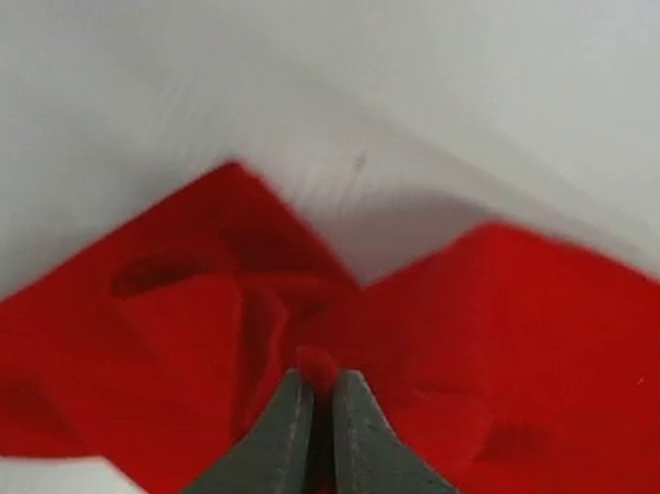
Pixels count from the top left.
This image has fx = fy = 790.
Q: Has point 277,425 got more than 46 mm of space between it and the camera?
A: Yes
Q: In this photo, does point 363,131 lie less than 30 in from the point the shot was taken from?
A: Yes
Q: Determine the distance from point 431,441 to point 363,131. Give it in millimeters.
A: Close to 118 mm.
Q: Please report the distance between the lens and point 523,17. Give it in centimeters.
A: It's roughly 30.5 cm from the lens.
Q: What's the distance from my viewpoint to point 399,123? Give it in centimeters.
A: About 30.3 cm.
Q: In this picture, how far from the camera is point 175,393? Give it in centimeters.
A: 28.9 cm, roughly.
